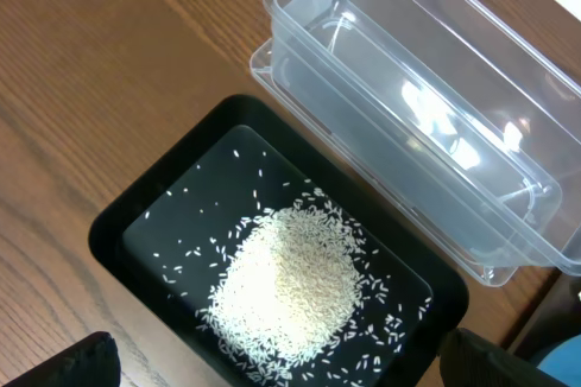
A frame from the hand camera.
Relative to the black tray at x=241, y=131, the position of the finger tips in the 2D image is lower.
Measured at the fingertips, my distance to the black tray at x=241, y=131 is 11.7 inches.
